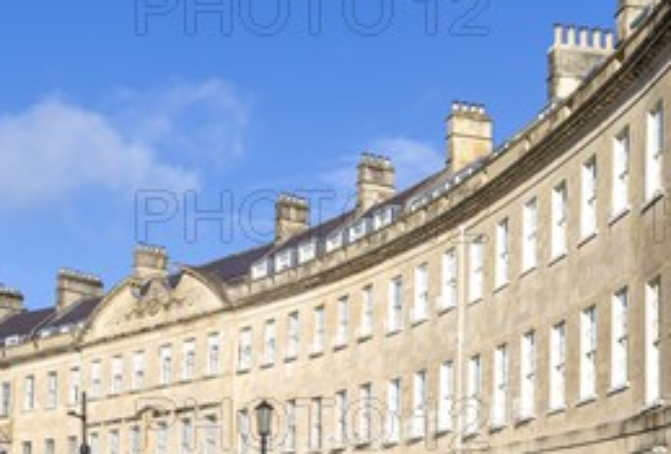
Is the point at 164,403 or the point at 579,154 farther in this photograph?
the point at 164,403

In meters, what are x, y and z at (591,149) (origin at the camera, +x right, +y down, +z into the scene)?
(5.85, -1.77, 38.60)

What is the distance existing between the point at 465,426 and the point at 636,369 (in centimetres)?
1341

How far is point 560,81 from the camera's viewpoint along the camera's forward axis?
1935 inches

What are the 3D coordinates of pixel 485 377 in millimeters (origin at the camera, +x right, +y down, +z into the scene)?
(4124, 4123, 46264)

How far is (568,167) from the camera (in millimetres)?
40436

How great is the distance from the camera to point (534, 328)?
4195 cm

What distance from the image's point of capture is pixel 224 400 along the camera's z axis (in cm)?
6970

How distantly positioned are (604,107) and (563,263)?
424 cm

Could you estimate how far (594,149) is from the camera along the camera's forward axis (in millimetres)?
38406

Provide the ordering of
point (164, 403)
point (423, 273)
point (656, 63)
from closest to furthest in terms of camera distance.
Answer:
1. point (656, 63)
2. point (423, 273)
3. point (164, 403)

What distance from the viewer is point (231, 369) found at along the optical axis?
228 feet

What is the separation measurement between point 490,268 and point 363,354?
1153 cm

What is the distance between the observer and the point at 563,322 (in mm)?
39916

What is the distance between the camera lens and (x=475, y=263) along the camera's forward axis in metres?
48.4

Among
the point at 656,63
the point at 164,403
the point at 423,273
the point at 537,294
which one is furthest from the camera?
the point at 164,403

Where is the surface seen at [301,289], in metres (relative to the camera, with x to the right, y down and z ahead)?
(-1.26, 2.35, 63.84)

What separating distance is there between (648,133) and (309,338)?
29.9m

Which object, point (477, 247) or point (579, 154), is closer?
point (579, 154)

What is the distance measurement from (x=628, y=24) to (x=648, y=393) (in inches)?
442

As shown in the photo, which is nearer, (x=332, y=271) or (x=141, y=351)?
(x=332, y=271)

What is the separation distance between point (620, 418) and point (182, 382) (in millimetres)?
40332

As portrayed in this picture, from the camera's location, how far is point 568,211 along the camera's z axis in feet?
132
